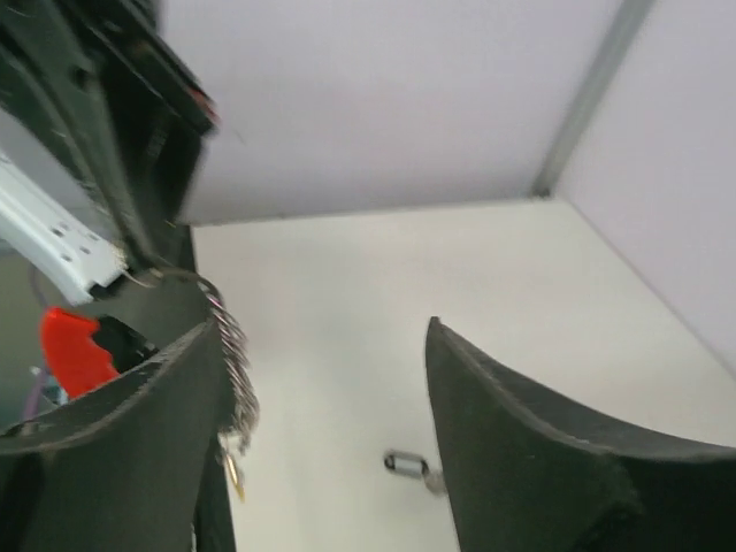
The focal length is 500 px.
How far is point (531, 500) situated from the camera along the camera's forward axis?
7.5 centimetres

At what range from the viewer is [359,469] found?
0.533m

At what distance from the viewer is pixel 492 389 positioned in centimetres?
9.6

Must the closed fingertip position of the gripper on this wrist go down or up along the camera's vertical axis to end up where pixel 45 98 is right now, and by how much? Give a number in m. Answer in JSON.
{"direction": "up", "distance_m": 0.087}

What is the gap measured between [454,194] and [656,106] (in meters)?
0.348

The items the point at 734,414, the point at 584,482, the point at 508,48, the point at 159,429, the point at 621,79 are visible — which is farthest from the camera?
the point at 621,79

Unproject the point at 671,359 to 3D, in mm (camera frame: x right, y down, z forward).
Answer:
(429, 119, 737)

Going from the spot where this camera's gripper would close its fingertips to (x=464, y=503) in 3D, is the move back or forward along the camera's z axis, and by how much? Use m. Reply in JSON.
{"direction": "back", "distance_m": 0.040}

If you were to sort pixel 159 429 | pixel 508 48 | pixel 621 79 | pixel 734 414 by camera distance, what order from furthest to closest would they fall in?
1. pixel 621 79
2. pixel 508 48
3. pixel 734 414
4. pixel 159 429

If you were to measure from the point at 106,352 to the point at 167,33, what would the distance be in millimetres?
546

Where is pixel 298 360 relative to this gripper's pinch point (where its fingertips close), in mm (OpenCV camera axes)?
(-74, 89, 467)

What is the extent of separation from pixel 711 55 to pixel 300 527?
798 millimetres

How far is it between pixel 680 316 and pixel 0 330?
3.136ft

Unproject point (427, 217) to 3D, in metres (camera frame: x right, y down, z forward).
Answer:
(0.100, -0.101, 0.873)

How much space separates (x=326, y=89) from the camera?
2.415 ft

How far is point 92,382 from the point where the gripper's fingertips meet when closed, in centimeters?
13.2

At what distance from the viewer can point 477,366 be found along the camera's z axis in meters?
0.109

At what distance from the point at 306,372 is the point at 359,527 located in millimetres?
188

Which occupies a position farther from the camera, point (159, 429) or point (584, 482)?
point (159, 429)

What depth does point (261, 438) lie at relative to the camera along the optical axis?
535 millimetres

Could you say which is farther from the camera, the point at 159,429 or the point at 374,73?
the point at 374,73

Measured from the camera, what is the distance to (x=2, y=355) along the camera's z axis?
21.12 inches

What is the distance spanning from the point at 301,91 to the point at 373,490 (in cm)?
54.7

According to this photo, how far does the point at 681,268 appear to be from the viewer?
793 mm

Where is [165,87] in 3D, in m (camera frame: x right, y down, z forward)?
(-0.093, -0.086, 0.218)

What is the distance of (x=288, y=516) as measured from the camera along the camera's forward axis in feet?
1.588

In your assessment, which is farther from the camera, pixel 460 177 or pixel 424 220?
pixel 460 177
